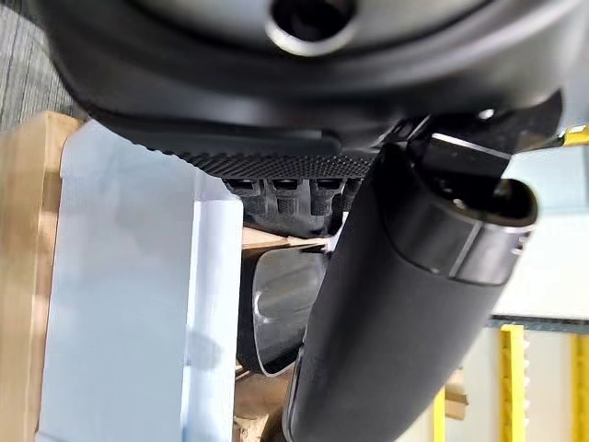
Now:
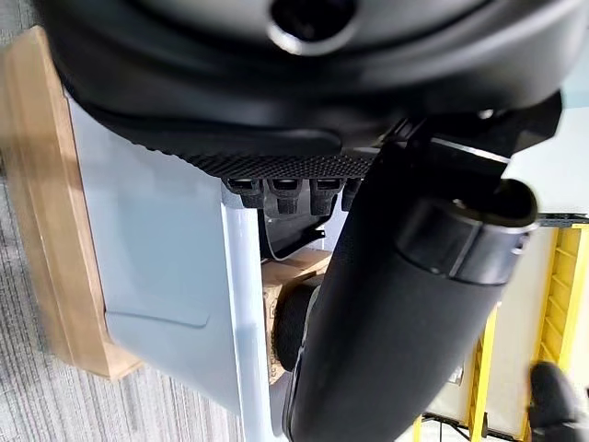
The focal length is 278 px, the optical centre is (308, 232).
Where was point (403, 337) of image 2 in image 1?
on the gripper
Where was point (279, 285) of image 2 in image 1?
[259, 412]
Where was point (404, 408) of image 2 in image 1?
on the gripper
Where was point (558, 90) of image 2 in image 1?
on the gripper
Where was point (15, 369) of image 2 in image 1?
out of view
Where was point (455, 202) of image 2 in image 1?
on the gripper
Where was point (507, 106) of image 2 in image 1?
on the gripper
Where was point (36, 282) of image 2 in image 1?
out of view
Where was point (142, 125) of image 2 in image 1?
on the gripper
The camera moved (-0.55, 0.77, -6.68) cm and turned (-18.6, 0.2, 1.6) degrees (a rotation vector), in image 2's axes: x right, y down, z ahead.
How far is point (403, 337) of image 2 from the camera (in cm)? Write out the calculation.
Match in image 1: it moves with the camera, so can't triangulate
Estimated depth ≈ 7.0 cm
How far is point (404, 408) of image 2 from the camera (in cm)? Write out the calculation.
Match in image 1: it moves with the camera, so can't triangulate
Estimated depth ≈ 8.0 cm
